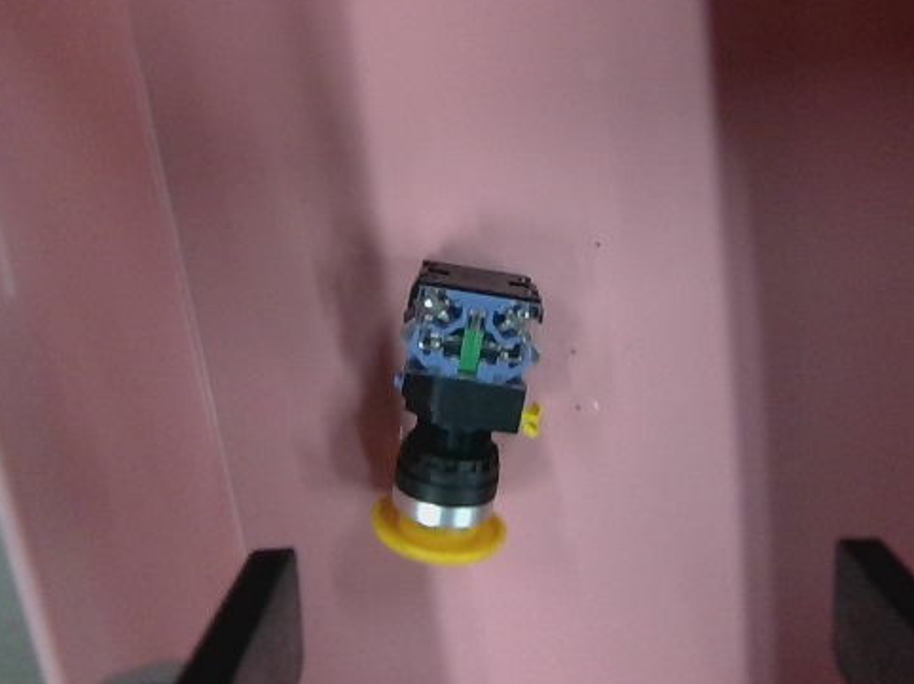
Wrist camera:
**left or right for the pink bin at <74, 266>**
left

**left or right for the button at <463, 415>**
left

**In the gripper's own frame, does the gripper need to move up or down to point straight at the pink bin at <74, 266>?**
up

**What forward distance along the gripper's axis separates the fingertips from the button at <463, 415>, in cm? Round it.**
7 cm

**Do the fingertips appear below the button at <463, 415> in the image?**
yes

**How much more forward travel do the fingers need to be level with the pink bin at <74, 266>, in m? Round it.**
0.04 m

